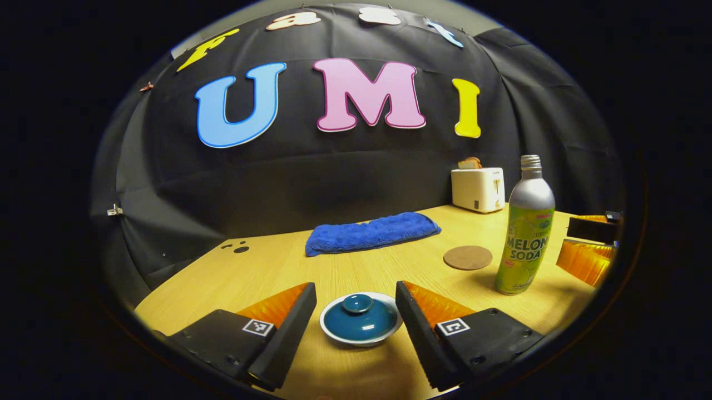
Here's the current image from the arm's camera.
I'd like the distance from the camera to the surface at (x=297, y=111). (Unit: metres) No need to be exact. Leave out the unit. 0.48
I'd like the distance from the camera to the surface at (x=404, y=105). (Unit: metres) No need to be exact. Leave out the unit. 0.55
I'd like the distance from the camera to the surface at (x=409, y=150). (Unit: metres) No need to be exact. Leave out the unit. 0.61
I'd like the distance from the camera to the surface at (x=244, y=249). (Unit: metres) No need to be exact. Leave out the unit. 0.47
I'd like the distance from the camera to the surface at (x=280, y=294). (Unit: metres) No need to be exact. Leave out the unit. 0.12
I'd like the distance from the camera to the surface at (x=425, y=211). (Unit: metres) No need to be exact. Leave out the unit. 0.69
